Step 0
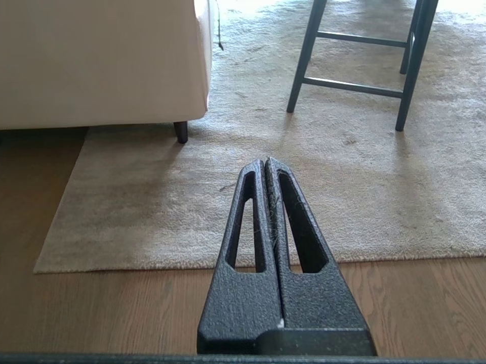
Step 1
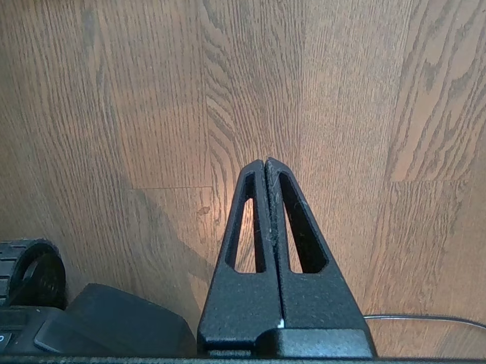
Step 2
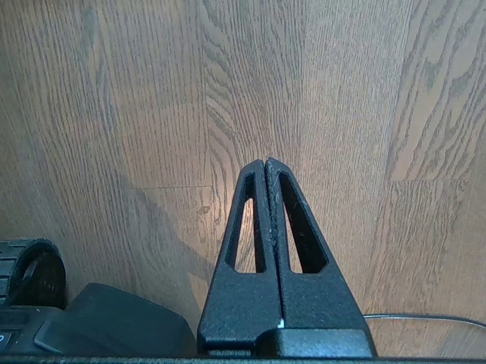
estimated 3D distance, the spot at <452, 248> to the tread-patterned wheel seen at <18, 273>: 63.5 centimeters.
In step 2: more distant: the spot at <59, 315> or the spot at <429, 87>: The spot at <429, 87>.
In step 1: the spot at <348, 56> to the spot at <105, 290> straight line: 47.8 centimeters.
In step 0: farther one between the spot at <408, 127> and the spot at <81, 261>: The spot at <408, 127>.
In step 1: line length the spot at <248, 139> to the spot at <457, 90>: 27.6 centimeters.
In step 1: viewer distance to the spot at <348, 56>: 40.1 centimeters.
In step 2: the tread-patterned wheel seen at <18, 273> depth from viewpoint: 42.0 centimeters.
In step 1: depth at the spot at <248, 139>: 44.5 centimeters.
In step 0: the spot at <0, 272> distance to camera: 79.9 centimeters.
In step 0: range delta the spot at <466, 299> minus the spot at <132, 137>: -35.3 centimeters.
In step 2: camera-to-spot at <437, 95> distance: 42.0 centimeters.
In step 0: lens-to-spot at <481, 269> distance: 78.2 centimeters.
